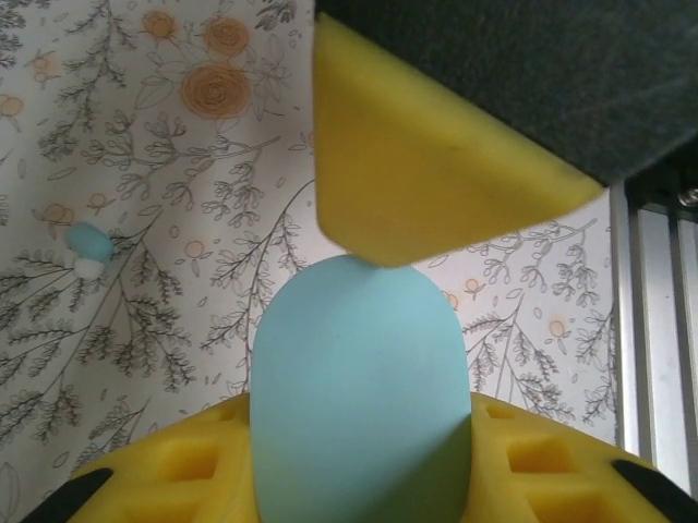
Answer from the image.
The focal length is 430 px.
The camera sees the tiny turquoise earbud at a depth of 8 inches.
